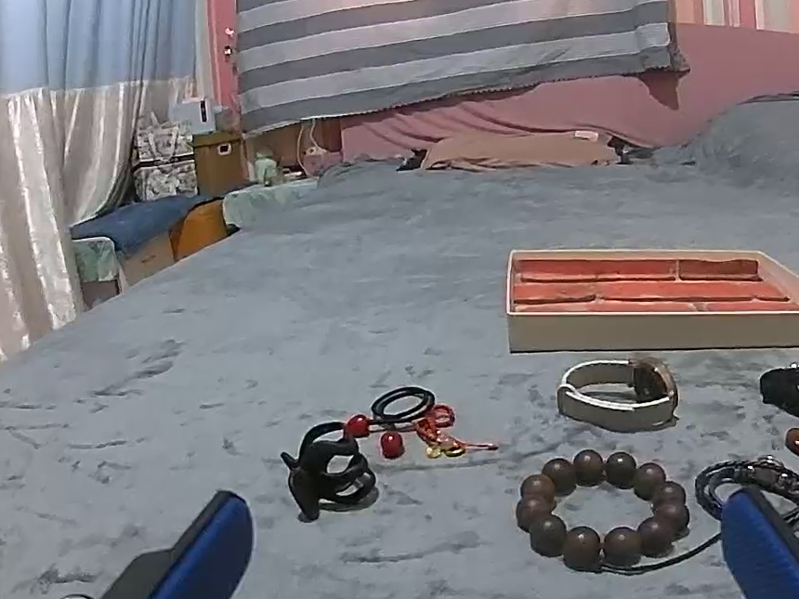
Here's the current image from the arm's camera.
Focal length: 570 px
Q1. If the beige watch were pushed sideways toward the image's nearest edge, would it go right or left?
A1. right

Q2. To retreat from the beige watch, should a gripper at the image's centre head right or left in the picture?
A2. left

